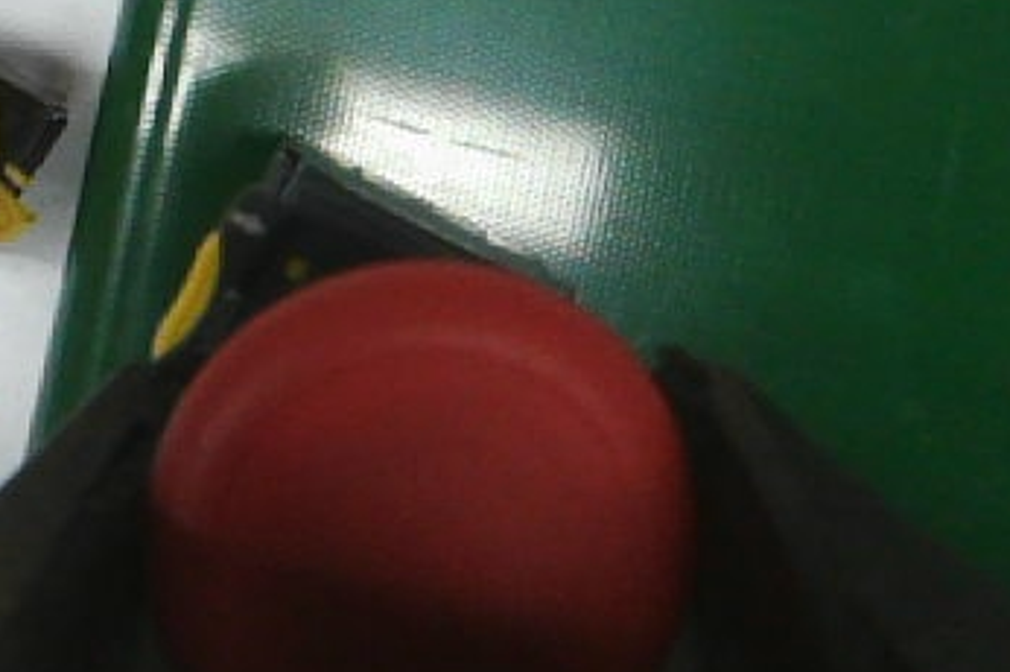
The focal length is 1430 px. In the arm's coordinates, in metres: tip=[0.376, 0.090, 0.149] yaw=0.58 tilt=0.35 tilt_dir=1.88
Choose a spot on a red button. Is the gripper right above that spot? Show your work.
Red button: at (421, 480)
Going straight down, the gripper lands at: (414, 545)
Gap right in the picture ≈ -0.003 m
Gap up in the picture ≈ 0.010 m
Picture right, in the arm's axes = (cos(yaw), sin(yaw)) = (cos(0.58), sin(0.58)) = (0.836, 0.548)
Picture up, in the arm's axes = (-sin(yaw), cos(yaw)) = (-0.548, 0.836)
Move = gap right × picture right + gap up × picture up = -0.003 × (0.836, 0.548) + 0.010 × (-0.548, 0.836) = (-0.008, 0.007) m
Target = tip + move = (0.376, 0.090) + (-0.008, 0.007) = (0.368, 0.097) m
Distance to move = √((-0.008)² + 0.007²) = 0.011 m
Lined up (within 0.02 m)? 0.011 < 0.02, so yes
